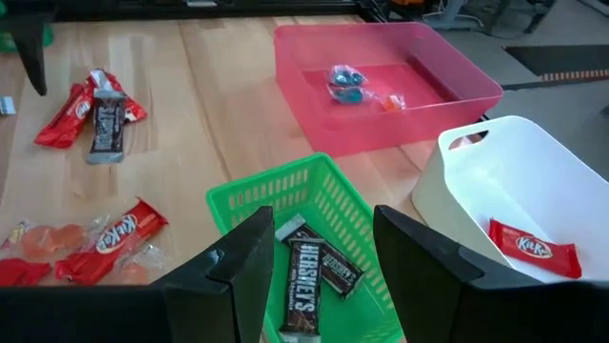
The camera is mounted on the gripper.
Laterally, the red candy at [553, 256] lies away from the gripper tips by 231 mm right.
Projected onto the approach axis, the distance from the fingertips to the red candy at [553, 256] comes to 153 mm.
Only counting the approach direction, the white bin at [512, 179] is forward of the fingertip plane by 231 mm.
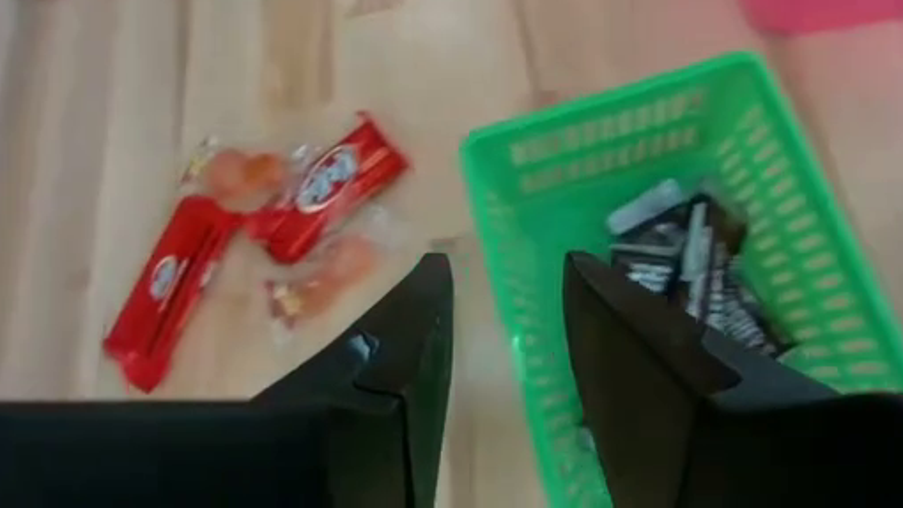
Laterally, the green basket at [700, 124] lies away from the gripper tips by 83 mm right.
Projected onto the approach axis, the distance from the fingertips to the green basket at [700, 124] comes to 129 mm.
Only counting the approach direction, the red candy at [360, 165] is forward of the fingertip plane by 157 mm.
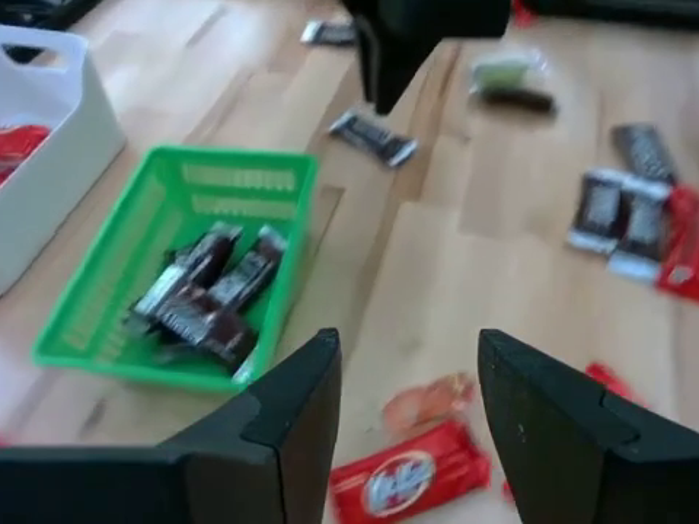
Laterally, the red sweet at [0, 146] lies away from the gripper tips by 286 mm left.
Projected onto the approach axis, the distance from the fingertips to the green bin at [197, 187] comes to 221 mm.
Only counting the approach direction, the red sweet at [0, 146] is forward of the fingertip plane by 261 mm.
